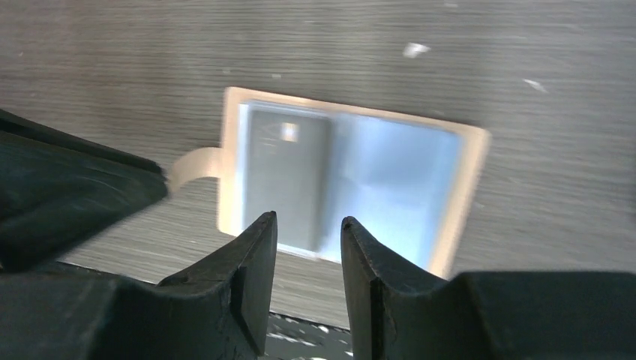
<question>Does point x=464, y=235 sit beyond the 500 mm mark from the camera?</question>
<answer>no</answer>
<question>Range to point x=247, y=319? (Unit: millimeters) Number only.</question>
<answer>83</answer>
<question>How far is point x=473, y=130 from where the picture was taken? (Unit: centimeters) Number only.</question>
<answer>17.1</answer>
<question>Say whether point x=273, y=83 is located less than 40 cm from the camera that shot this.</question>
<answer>yes</answer>
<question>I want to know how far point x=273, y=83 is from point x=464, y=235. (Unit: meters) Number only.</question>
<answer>0.150</answer>
